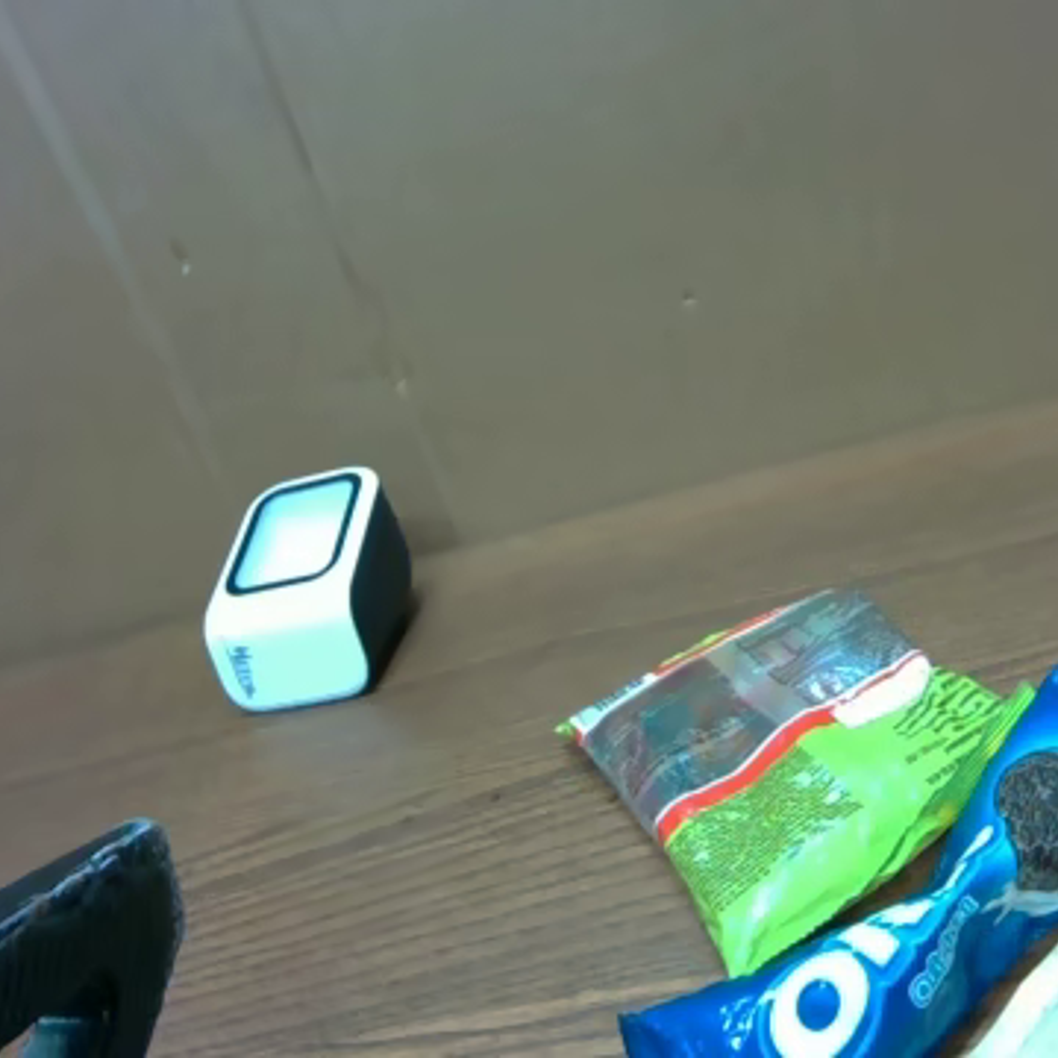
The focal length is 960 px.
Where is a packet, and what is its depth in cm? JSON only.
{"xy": [794, 747], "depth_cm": 33.9}
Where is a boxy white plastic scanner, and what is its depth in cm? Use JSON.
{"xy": [310, 603], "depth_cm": 49.6}
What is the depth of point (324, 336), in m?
0.600
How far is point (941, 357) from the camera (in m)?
0.596
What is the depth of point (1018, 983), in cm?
26.4
